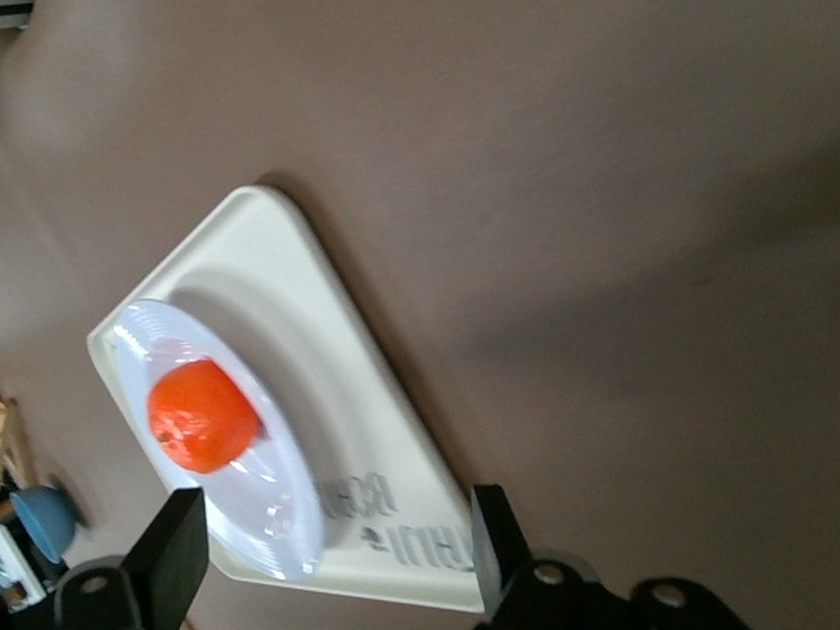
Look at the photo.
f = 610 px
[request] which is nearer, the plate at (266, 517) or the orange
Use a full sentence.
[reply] Looking at the plate at (266, 517) and the orange, the camera sits closer to the orange.
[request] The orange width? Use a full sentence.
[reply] Edge to edge, the orange spans 6.4 cm.
